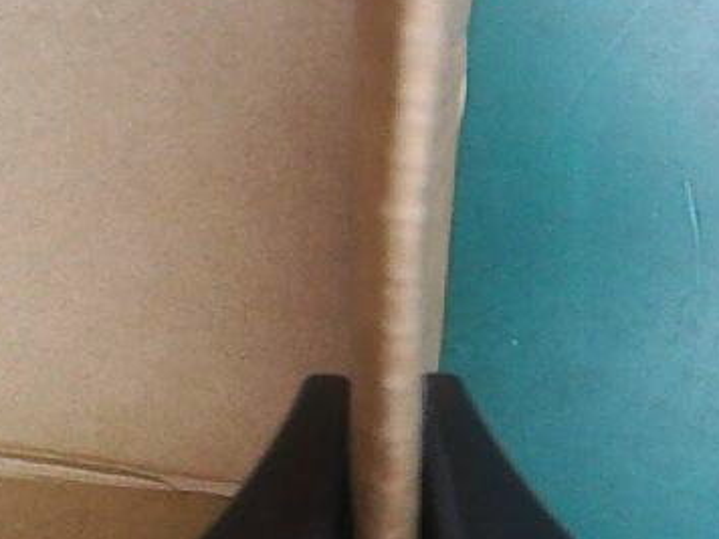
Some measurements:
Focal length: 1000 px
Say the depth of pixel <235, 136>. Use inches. 6.7 in
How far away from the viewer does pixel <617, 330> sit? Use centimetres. 17.7 cm
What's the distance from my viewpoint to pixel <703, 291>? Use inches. 6.8 in
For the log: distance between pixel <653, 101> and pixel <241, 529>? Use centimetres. 10.9 cm
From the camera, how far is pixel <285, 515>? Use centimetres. 8.8 cm
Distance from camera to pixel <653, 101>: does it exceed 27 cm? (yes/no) No
